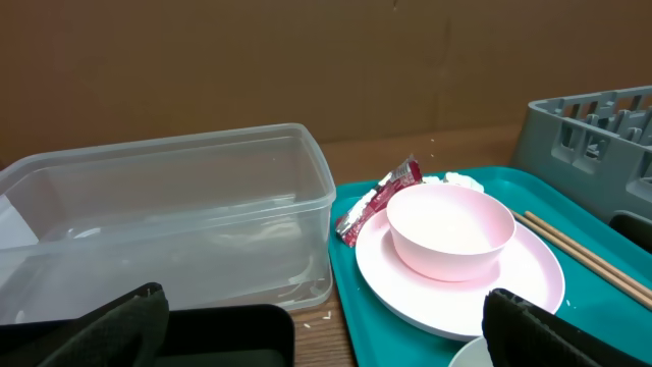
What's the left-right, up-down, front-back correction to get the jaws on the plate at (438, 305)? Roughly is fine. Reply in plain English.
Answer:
0.10 metres to the right, 0.15 metres down and 0.14 metres forward, gripper frame.
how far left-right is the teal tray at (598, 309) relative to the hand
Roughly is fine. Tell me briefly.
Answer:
Just about 0.23 metres to the right.
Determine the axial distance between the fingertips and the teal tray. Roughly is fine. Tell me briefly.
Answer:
Roughly 0.14 metres.
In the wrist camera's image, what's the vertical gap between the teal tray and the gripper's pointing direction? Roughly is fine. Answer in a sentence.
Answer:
That's 0.15 metres down, gripper frame.
